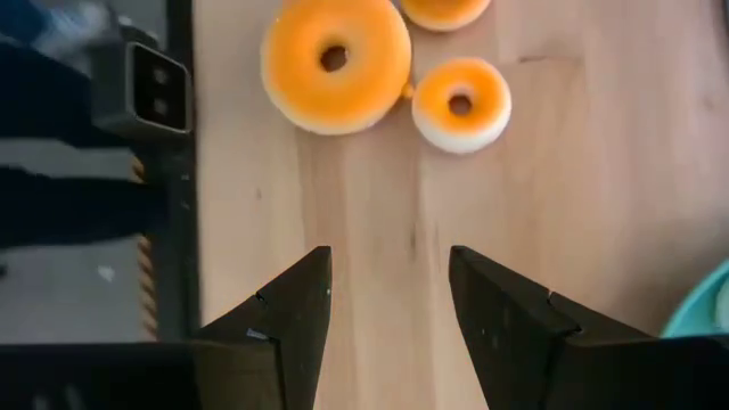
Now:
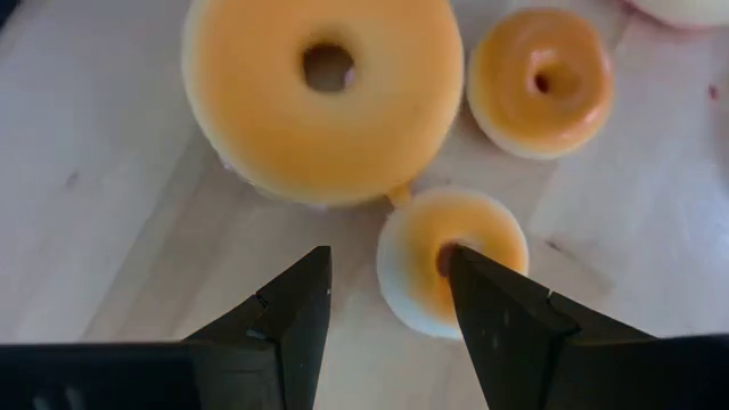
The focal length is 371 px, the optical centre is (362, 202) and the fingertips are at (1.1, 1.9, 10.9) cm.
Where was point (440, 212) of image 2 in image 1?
[434, 84]
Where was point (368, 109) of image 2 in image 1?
[362, 62]
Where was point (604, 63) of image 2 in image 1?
out of view
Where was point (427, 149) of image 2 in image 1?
[403, 64]
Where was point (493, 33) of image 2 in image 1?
out of view
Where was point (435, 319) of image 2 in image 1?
[471, 138]
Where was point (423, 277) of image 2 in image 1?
[449, 123]
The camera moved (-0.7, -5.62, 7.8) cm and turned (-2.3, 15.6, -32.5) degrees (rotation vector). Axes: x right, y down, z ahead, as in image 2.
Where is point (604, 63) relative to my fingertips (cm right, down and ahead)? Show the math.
Same point in image 1: out of view, so can't triangulate
Depth ≈ 11.8 cm
Right of the camera = (x − centre x) × depth ÷ focal length = (604 − 362) × 11.8 ÷ 371 = 7.7 cm
Down from the camera = (y − centre y) × depth ÷ focal length = (63 − 202) × 11.8 ÷ 371 = -4.4 cm
From the fingertips = (right, down, depth) − fingertips = (7.7, -4.4, 11.8) − (1.1, 1.9, 10.9) = (6.6, -6.3, 0.9) cm
Would closing now pinch that exact spot? no
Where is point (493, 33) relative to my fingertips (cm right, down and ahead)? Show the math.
Same point in image 1: out of view, so can't triangulate
Depth ≈ 11.4 cm
Right of the camera = (x − centre x) × depth ÷ focal length = (493 − 362) × 11.4 ÷ 371 = 4.0 cm
Down from the camera = (y − centre y) × depth ÷ focal length = (33 − 202) × 11.4 ÷ 371 = -5.2 cm
From the fingertips = (right, down, depth) − fingertips = (4.0, -5.2, 11.4) − (1.1, 1.9, 10.9) = (2.9, -7.1, 0.5) cm
Would closing now pinch that exact spot? no
